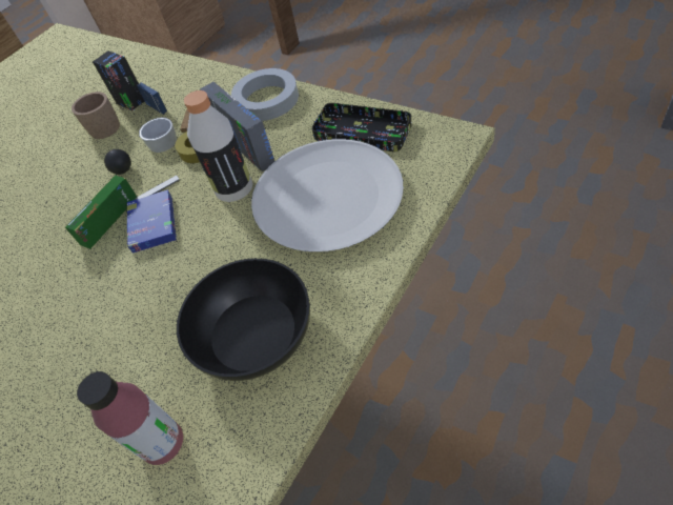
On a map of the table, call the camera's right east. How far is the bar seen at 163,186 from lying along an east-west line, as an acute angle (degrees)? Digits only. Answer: 35
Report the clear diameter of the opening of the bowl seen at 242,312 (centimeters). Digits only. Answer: 14.6
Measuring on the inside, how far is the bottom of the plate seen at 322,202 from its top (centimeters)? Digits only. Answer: 1.3
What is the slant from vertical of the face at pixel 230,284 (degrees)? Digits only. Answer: 33
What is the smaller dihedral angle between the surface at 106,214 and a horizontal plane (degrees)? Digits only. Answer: 90
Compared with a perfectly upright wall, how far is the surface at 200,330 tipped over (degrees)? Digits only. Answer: 40
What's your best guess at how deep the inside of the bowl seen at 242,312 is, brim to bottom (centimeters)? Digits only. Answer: 4.3
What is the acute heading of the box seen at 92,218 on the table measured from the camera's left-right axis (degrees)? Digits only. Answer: 63
